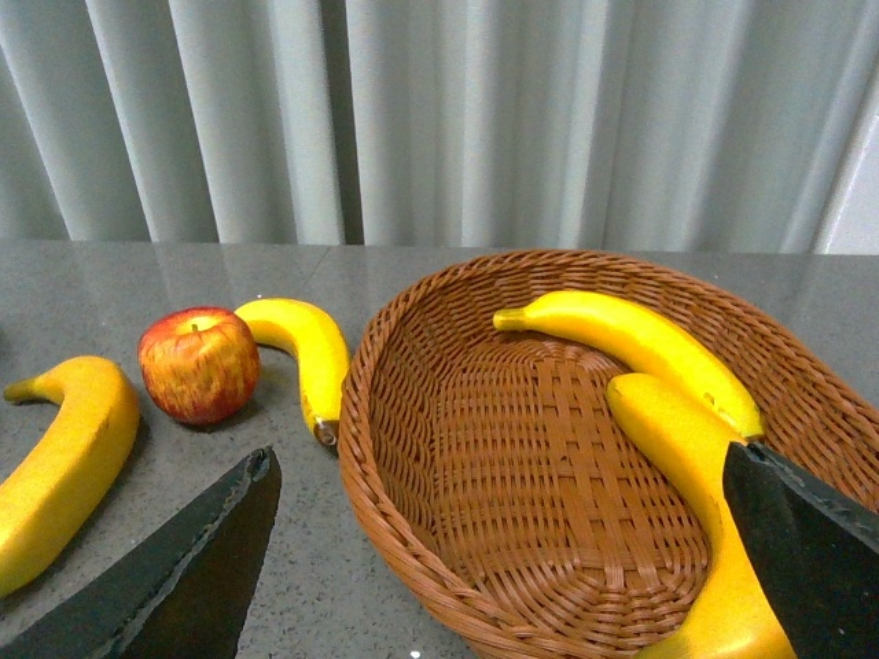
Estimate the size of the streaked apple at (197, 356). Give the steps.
True span ≈ 7.6 cm
Edge pixels: (186, 309), (214, 422)
Span in pixels = sqrt((214 - 186)^2 + (422 - 309)^2) = 116 px
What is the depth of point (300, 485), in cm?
30.7
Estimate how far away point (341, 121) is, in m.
0.586
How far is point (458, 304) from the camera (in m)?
0.402
